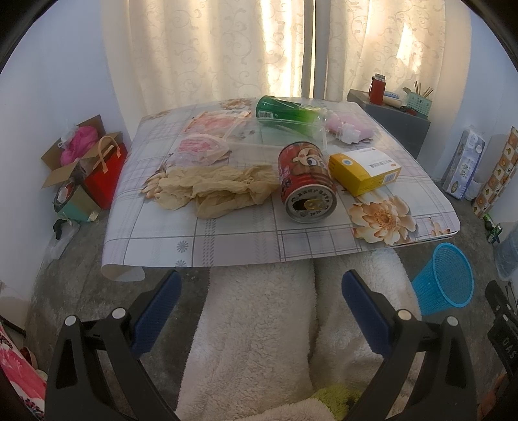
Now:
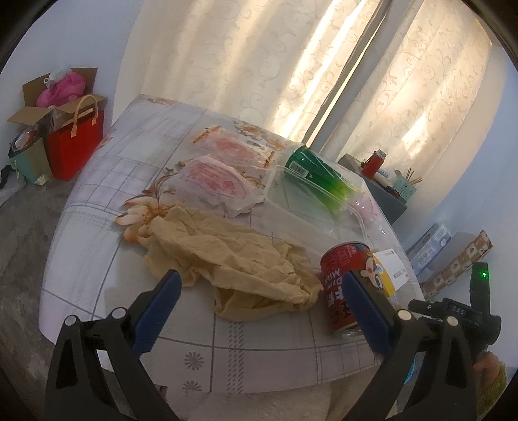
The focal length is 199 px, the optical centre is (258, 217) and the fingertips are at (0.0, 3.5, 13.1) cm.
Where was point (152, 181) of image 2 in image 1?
[161, 164]
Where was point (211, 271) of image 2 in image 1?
[191, 191]
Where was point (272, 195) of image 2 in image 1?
[246, 140]
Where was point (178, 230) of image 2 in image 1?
[174, 180]
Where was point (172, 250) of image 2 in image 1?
[169, 189]
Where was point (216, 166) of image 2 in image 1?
[195, 137]
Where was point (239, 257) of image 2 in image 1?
[205, 179]
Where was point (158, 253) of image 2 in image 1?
[164, 196]
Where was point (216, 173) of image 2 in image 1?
[196, 141]
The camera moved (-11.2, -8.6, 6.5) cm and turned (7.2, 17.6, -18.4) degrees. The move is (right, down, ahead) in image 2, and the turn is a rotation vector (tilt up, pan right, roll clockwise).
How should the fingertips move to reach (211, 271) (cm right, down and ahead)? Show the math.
Same point in image 1: (191, 191)
Lens distortion: small
Corrected for the turn = (191, 191) rotated by (-7.2, -17.6, 18.4) degrees = (126, 180)
Shift in y = 180 − 271 = -91 px
Pixels from centre = 180 − 217 = -37 px
Depth = (focal length × move down − pixels from centre × move ahead) ÷ shift = (199 × (-8.6) − (-37) × 6.5) ÷ (-91) = (-1711.4 − (-240.5)) ÷ (-91) = -1470.9 ÷ (-91) = 16.2 cm
Right of the camera ≈ -4.0 cm
Down from the camera ≈ 4.5 cm
Offset = (right, down, depth) − fingertips = (-4.0, 4.5, 16.2) − (0.0, 3.5, 13.1) = (-4.0, 1.0, 3.1) cm
Between the fingers? no
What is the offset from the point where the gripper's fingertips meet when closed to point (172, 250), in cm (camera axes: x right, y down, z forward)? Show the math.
Same point in image 1: (169, 189)
Lens distortion: too large to triangulate
Estimated depth ≈ 15.6 cm
Right of the camera ≈ -7.3 cm
Down from the camera ≈ 2.8 cm
Offset = (right, down, depth) − fingertips = (-7.3, 2.8, 15.6) − (0.0, 3.5, 13.1) = (-7.3, -0.7, 2.5) cm
Between the fingers? no
